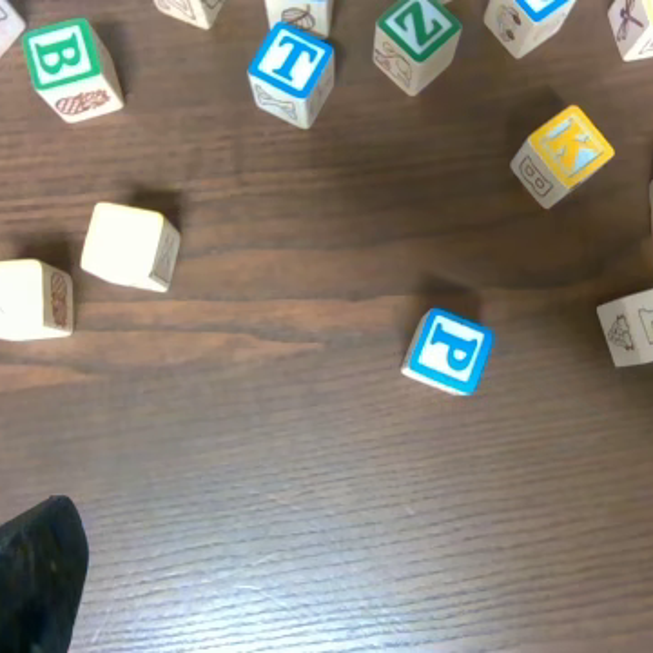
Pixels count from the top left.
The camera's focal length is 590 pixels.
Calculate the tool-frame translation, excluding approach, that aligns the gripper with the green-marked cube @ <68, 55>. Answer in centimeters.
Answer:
left 13.6 cm / up 7.2 cm
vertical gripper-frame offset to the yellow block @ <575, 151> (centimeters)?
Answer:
up 3.2 cm
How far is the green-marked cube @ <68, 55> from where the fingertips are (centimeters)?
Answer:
26.3 cm
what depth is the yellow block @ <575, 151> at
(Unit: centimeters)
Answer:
26.7 cm
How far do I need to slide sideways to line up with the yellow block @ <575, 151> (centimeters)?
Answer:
right 9.3 cm
